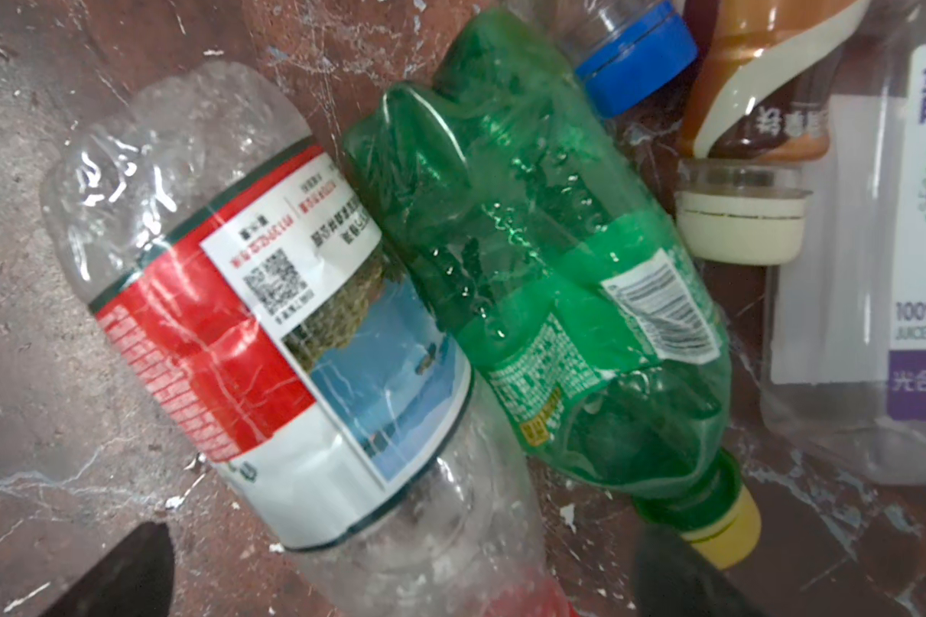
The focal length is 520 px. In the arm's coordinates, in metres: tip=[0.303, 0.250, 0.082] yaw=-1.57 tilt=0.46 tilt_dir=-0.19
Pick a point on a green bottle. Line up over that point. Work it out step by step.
Green bottle: at (539, 281)
Going straight down, the gripper lands at: (385, 520)
Gap right in the image ~ 0.041 m
Gap up in the image ~ 0.043 m
Image right, in the arm's axes = (cos(yaw), sin(yaw)) = (cos(-1.57), sin(-1.57)) = (0.001, -1.000)
Image up, in the arm's axes = (-sin(yaw), cos(yaw)) = (1.000, 0.001)
Move = gap right * image right + gap up * image up = 0.041 * (0.001, -1.000) + 0.043 * (1.000, 0.001) = (0.043, -0.041) m
New position = tip + move = (0.303, 0.250) + (0.043, -0.041) = (0.346, 0.209) m
Distance to move = sqrt(0.043**2 + (-0.041)**2) = 0.059 m
Lined up before moving (within 0.02 m)? 0.059 >= 0.02, so no
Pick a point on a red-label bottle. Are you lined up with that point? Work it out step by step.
Red-label bottle: at (268, 329)
Going straight down, the gripper lands at: (385, 520)
Gap right in the image ~ -0.022 m
Gap up in the image ~ 0.037 m
Image right, in the arm's axes = (cos(yaw), sin(yaw)) = (cos(-1.57), sin(-1.57)) = (0.001, -1.000)
Image up, in the arm's axes = (-sin(yaw), cos(yaw)) = (1.000, 0.001)
Move = gap right * image right + gap up * image up = -0.022 * (0.001, -1.000) + 0.037 * (1.000, 0.001) = (0.037, 0.022) m
New position = tip + move = (0.303, 0.250) + (0.037, 0.022) = (0.340, 0.272) m
Distance to move = sqrt(0.037**2 + 0.022**2) = 0.043 m
Lined up (within 0.02 m)? 0.043 >= 0.02, so no
